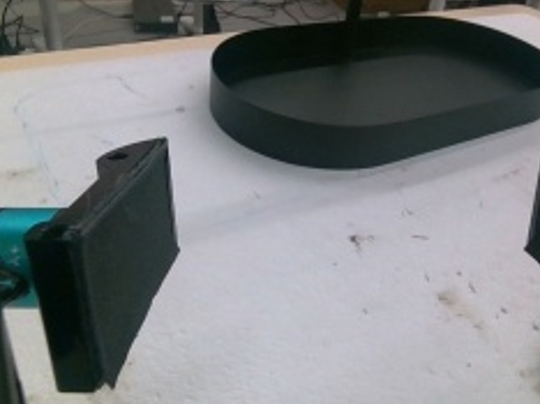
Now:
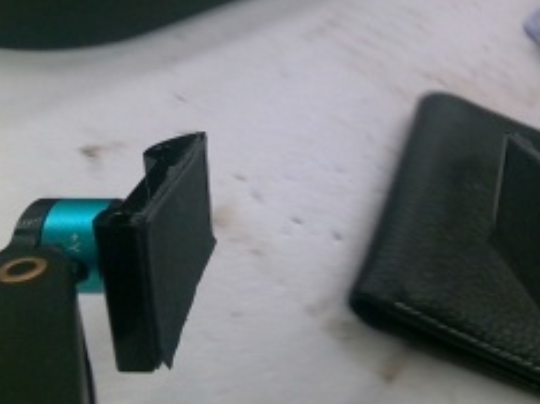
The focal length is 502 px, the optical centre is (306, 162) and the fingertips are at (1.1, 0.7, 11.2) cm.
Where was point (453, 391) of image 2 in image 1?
out of view
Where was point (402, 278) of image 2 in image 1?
out of view
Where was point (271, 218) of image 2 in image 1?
[484, 305]
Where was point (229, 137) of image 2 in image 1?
[447, 244]
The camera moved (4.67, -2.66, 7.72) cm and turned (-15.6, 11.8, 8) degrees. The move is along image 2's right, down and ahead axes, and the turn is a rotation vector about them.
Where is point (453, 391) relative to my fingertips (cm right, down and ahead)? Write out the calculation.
In image 1: out of view, so can't triangulate
Estimated depth: about 13.4 cm
Right of the camera = (x - centre x) * depth / focal length = (453 - 306) * 13.4 / 502 = 3.9 cm
Down from the camera = (y - centre y) * depth / focal length = (391 - 162) * 13.4 / 502 = 6.1 cm
Offset = (right, down, depth) - fingertips = (3.9, 6.1, 13.4) - (1.1, 0.7, 11.2) = (2.8, 5.4, 2.2) cm
Between the fingers? no
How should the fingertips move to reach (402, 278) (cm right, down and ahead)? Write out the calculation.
In image 1: out of view, so can't triangulate
Estimated depth: about 14.5 cm
Right of the camera = (x - centre x) * depth / focal length = (402 - 306) * 14.5 / 502 = 2.8 cm
Down from the camera = (y - centre y) * depth / focal length = (278 - 162) * 14.5 / 502 = 3.4 cm
Offset = (right, down, depth) - fingertips = (2.8, 3.4, 14.5) - (1.1, 0.7, 11.2) = (1.7, 2.7, 3.3) cm
Between the fingers? no
